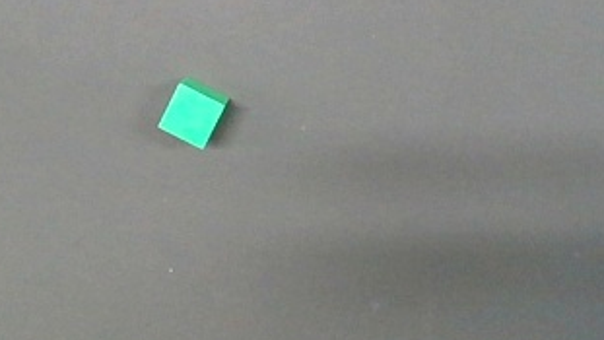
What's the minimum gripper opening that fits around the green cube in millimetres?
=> About 37mm.
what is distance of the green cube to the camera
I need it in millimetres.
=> Roughly 544mm.
